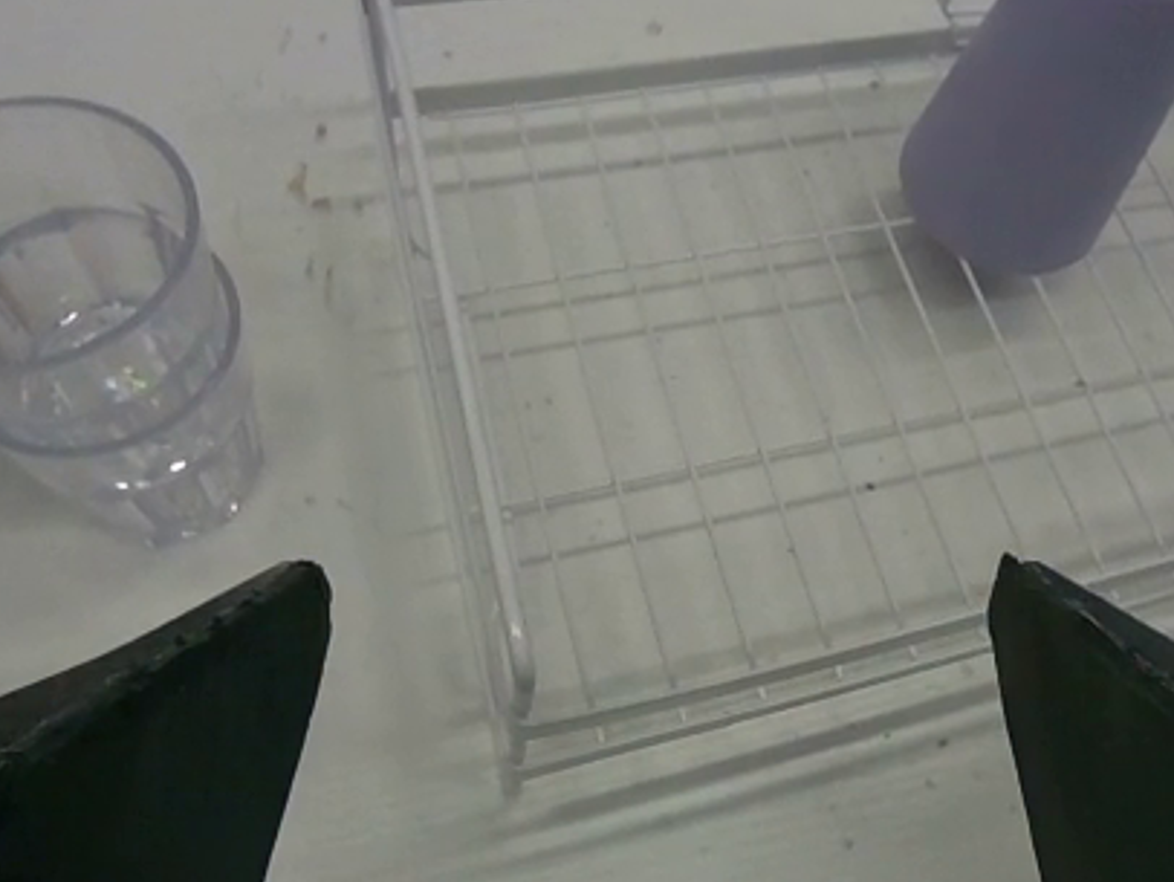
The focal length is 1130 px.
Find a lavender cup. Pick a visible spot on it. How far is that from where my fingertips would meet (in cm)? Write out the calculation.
Where the fingertips would meet: pixel (649, 641), depth ≈ 14.8 cm
Lavender cup: pixel (1071, 70), depth ≈ 36.3 cm
Ahead = object depth - fingertip depth = 36.3 - 14.8 = 21.5 cm
Right of the fingertips ≈ 12.4 cm
Down from the fingertips ≈ -14.8 cm
Total distance = √(ahead² + right² + down²) = √(21.5² + 12.4² + (-14.8)²) = 28.9 cm
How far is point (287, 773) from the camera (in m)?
0.13
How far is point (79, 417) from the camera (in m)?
0.29
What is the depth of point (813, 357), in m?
0.47
